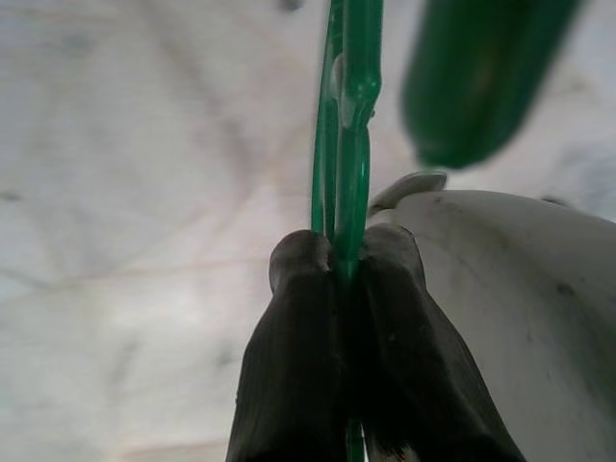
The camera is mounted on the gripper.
distance camera the spot at x=25, y=367
No need to be exact. Don't use digits. Answer: Seventy-three centimetres
Estimate the distance that separates the spot at x=25, y=367 and the spot at x=75, y=405. No need to be exact. Don't use digits. Answer: Twelve centimetres
At what distance from the camera does the spot at x=360, y=279 appear? No need to be exact. Don't use digits. Answer: Seven centimetres
I want the one farther from the camera, the spot at x=75, y=405 or the spot at x=229, y=192. Answer: The spot at x=75, y=405
Report the depth value at the spot at x=206, y=303. No need to be exact. Don't use digits. Answer: Sixty-two centimetres
